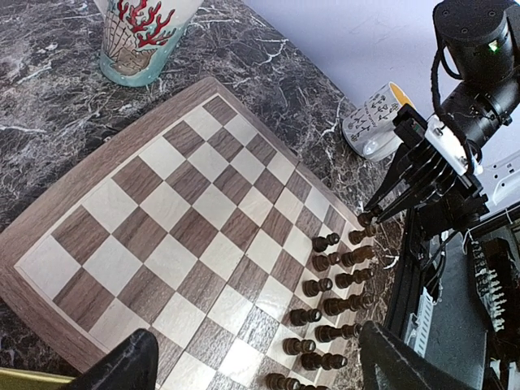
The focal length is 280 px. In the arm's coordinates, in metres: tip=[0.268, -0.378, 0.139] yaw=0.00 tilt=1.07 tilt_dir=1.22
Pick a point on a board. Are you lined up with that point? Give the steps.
Board: pixel (179, 240)
Going straight down, the gripper lands at: (179, 343)
Offset right in the image ≈ -0.007 m
Offset up in the image ≈ 0.075 m
Image right, in the arm's axes = (cos(yaw), sin(yaw)) = (cos(0.00), sin(0.00)) = (1.000, 0.000)
Image up, in the arm's axes = (-sin(yaw), cos(yaw)) = (0.000, 1.000)
Move = offset right · image right + offset up · image up = -0.007 · (1.000, 0.000) + 0.075 · (0.000, 1.000) = (-0.007, 0.075) m
New position = tip + move = (0.268, -0.378) + (-0.007, 0.075) = (0.261, -0.303) m
Length of the move = √((-0.007)² + 0.075²) = 0.075 m
Lined up (within 0.02 m)? 0.075 ≥ 0.02, so no
